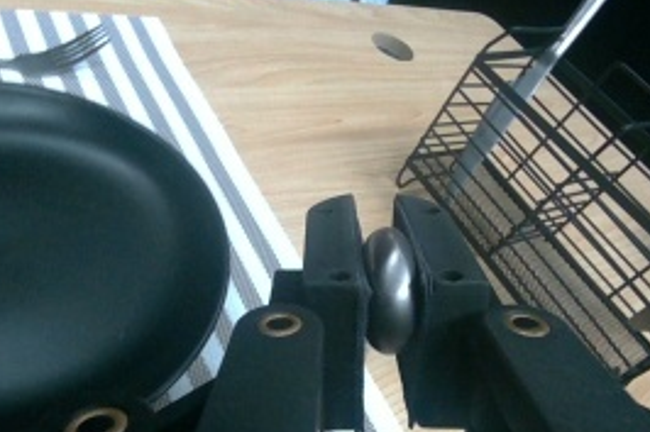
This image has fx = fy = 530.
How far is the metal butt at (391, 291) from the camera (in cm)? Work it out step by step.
True size: about 2.1 cm
Edge pixels: (389, 227), (393, 352)
Size in pixels = sqrt((393 - 389)^2 + (352 - 227)^2) = 125 px
Distance = focal length * true size / size in pixels = 530 * 2.1 / 125 = 8.9 cm
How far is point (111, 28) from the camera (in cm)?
41.1
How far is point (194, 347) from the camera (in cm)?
24.0
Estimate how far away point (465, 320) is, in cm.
8.0
